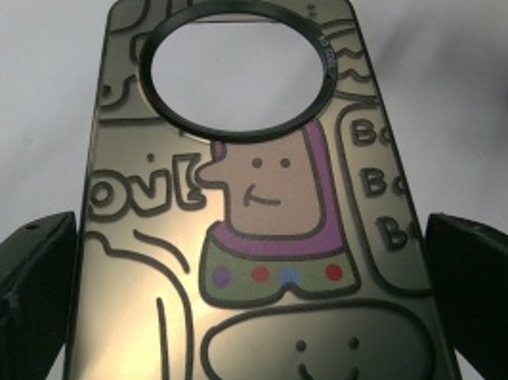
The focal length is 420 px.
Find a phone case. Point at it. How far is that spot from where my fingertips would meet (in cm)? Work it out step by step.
Where the fingertips would meet: pixel (243, 236), depth ~ 11.2 cm
Phone case: pixel (258, 348), depth ~ 7.4 cm
Forward = object depth - fingertip depth = 7.4 - 11.2 = -3.8 cm
Right of the fingertips ~ 0.0 cm
Down from the fingertips ~ 1.9 cm
Distance = sqrt(forward**2 + right**2 + down**2) = sqrt((-3.8)**2 + 0.0**2 + 1.9**2) = 4.2 cm
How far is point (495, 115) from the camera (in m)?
0.267
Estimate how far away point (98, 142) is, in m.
0.095
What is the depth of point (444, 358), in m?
0.075
